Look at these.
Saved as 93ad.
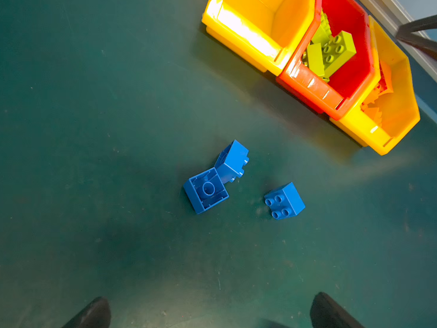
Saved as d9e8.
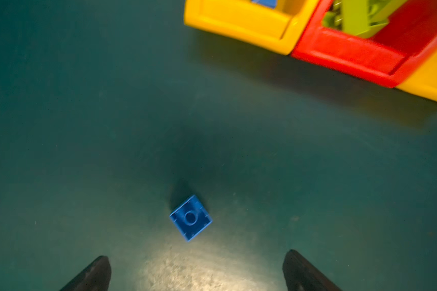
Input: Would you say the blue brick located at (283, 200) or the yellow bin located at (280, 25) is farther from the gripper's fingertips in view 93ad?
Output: the yellow bin
